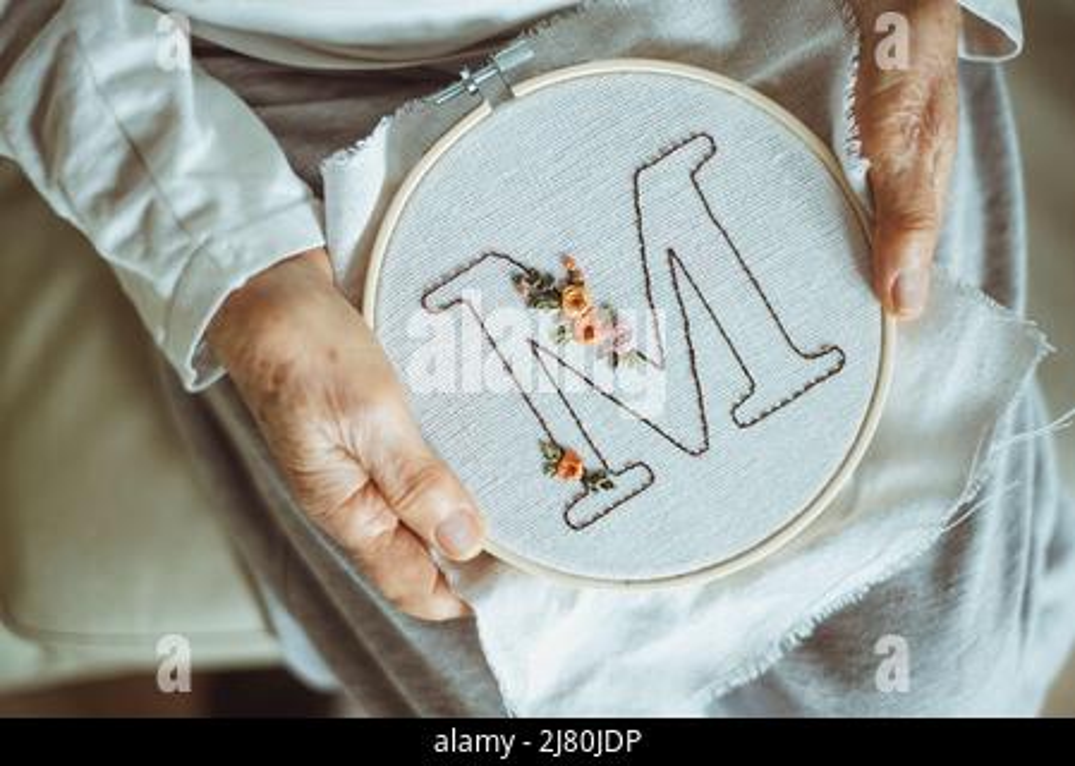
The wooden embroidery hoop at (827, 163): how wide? Around 18.0 cm
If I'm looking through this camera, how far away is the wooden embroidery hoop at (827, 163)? Around 61.5 cm
